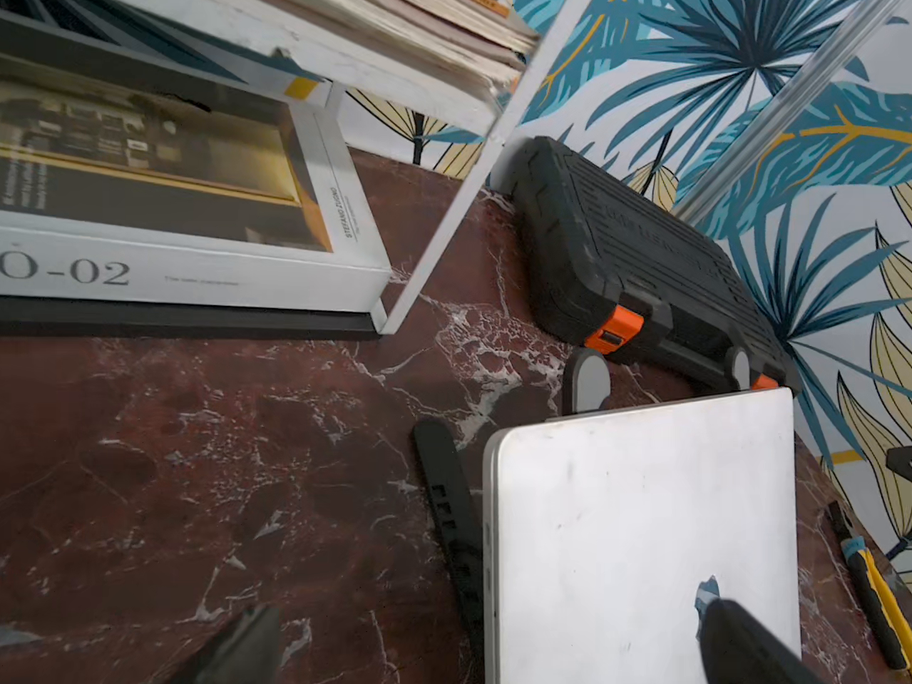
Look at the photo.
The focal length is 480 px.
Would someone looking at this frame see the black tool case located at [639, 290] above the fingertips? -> yes
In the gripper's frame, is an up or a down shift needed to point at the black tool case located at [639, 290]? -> down
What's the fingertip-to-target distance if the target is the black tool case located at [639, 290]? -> 412 millimeters
